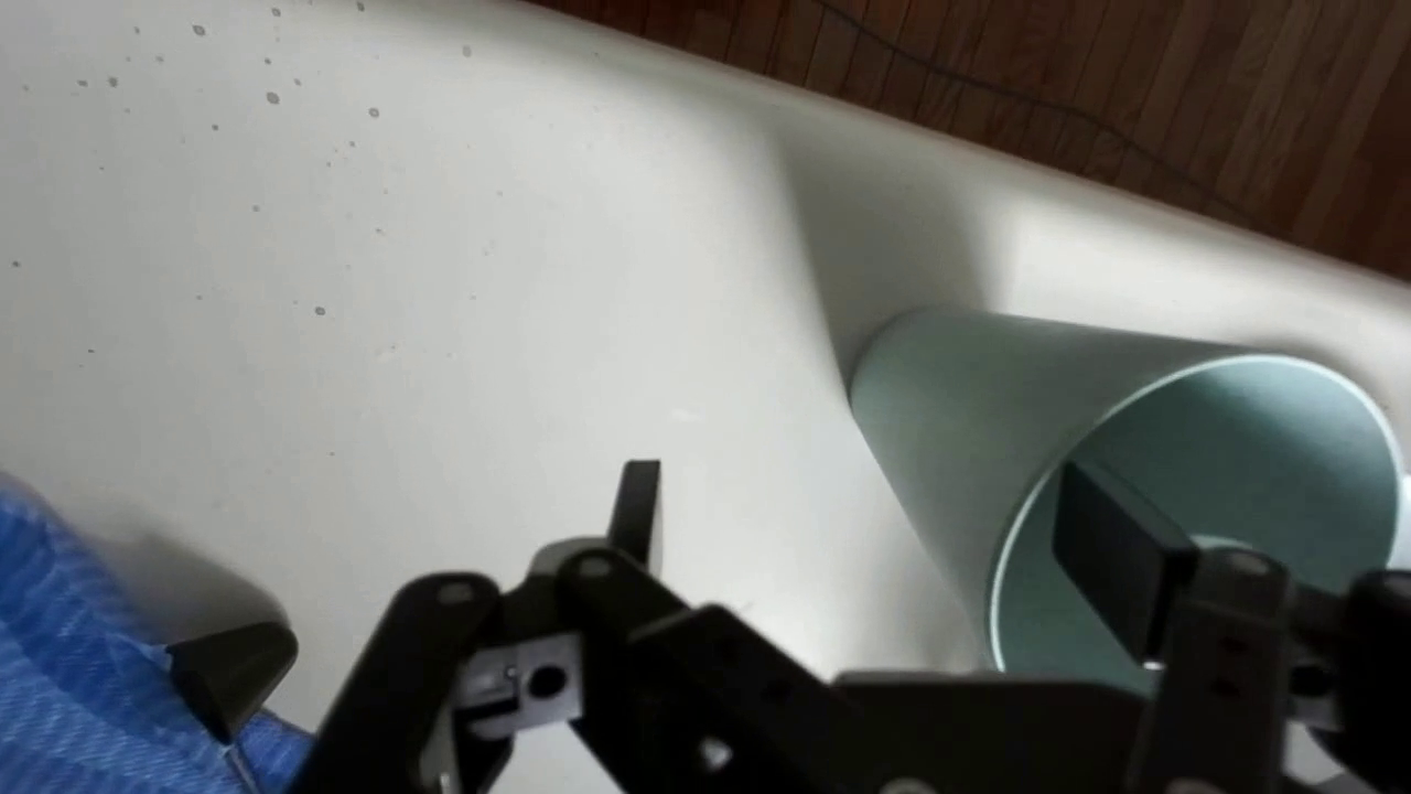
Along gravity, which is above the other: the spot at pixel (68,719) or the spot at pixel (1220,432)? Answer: the spot at pixel (1220,432)
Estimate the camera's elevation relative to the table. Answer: 10.0 inches
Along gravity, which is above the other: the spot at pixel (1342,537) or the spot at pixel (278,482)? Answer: the spot at pixel (1342,537)
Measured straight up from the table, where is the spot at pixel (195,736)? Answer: 1.0 inches
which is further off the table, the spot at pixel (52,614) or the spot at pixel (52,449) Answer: the spot at pixel (52,614)
